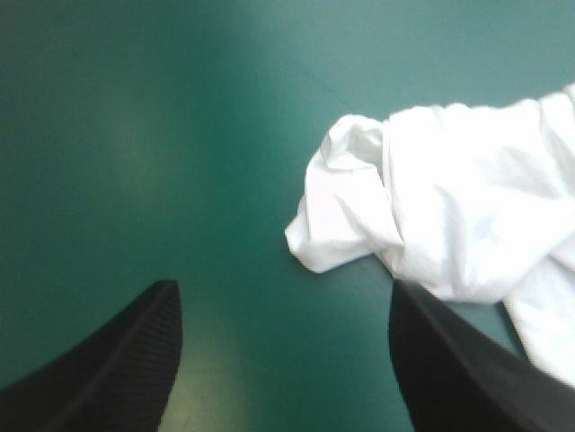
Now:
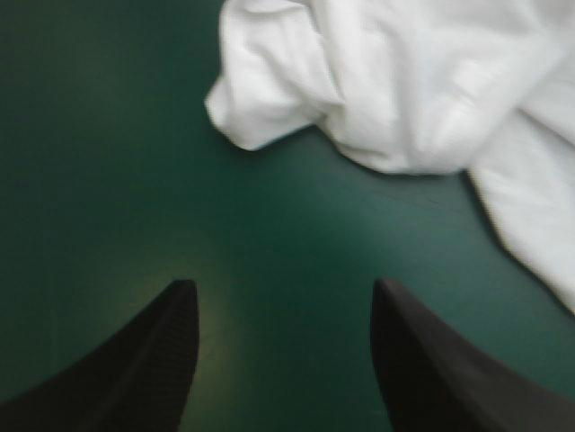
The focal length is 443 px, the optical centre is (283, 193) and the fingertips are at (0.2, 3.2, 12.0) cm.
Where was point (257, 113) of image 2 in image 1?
[328, 245]
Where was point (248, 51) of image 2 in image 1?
[325, 197]
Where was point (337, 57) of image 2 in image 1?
[399, 207]
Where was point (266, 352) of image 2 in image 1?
out of view
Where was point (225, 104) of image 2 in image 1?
[302, 236]
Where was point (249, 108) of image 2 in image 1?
[322, 240]
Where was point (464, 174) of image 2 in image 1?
[501, 305]
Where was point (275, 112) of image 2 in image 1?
[343, 244]
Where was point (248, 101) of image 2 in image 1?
[321, 235]
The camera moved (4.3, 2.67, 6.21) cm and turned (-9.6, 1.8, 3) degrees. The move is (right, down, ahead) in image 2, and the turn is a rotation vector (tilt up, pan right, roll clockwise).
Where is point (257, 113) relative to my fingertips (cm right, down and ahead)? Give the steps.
In image 1: (328, 245)
Lens distortion: small
Without the rotation = (328, 245) rotated by (9.6, -1.8, -3) degrees = (314, 168)
Disparity in x = 314 - 257 = 57 px
Pixels from centre = 314 - 283 = 31 px
Depth = (focal length * move right - pixels from centre * move ahead) / disparity = (443 * 4.3 - 31 * 6.21) / 57 = (1904.9 - 192.51) / 57 = 1712.39 / 57 = 30.0 cm
Right of the camera = (x - centre x) * depth / focal length = (257 - 283) * 30.0 / 443 = -1.8 cm
Down from the camera = (y - centre y) * depth / focal length = (113 - 193) * 30.0 / 443 = -5.4 cm
Offset = (right, down, depth) - fingertips = (-1.8, -5.4, 30.0) - (0.2, 3.2, 12.0) = (-2.0, -8.6, 18.0) cm
Is that point where the fingertips would close? no
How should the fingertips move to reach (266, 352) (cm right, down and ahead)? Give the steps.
In image 1: out of view, so can't triangulate
Estimated depth ≈ 29.2 cm
Right of the camera = (x - centre x) * depth / focal length = (266 - 283) * 29.2 / 443 = -1.1 cm
Down from the camera = (y - centre y) * depth / focal length = (352 - 193) * 29.2 / 443 = 10.5 cm
Offset = (right, down, depth) - fingertips = (-1.1, 10.5, 29.2) - (0.2, 3.2, 12.0) = (-1.3, 7.3, 17.2) cm
Is that point where the fingertips would close? no
